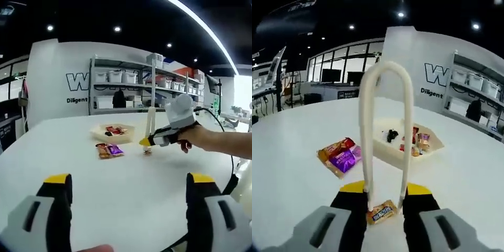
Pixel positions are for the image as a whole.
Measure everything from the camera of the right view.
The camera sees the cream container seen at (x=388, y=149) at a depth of 0.2 meters.
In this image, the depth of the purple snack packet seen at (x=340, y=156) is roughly 0.2 meters.
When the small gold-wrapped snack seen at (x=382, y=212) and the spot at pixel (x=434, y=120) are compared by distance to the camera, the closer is the small gold-wrapped snack seen at (x=382, y=212).
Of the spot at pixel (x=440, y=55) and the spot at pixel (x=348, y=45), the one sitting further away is the spot at pixel (x=348, y=45).
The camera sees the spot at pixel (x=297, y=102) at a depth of 3.4 meters.
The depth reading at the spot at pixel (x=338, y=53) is 3.6 meters.
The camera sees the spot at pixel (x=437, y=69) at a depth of 1.9 meters.
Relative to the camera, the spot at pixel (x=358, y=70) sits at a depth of 3.4 meters.
